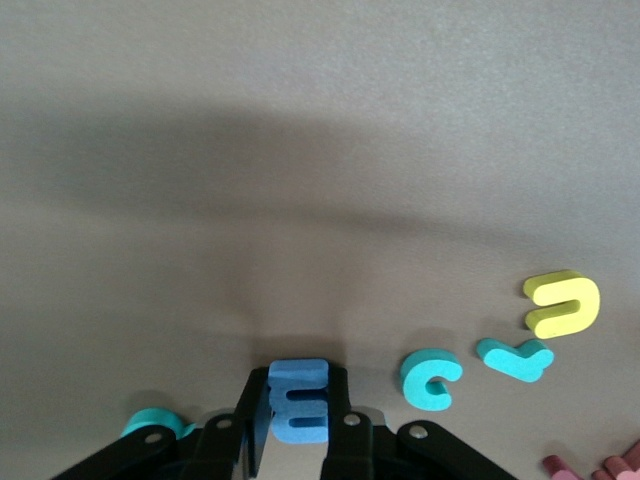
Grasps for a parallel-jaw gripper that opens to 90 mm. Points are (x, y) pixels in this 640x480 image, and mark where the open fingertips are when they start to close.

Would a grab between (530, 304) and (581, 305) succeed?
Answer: No

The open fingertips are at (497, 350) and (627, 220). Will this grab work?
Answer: No

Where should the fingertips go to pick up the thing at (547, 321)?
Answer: [[498, 310], [617, 295]]

